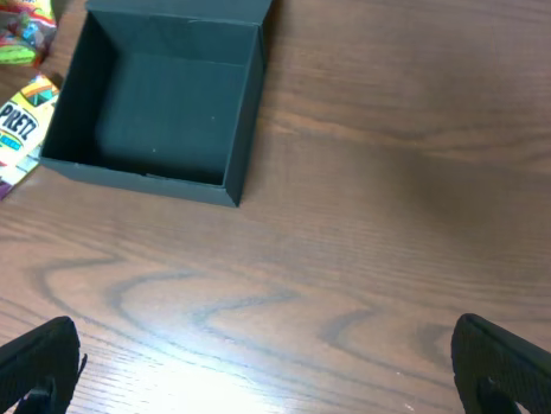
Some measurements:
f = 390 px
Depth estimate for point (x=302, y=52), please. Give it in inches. ~18.7 in
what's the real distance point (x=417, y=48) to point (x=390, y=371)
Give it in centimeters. ~37.1 cm
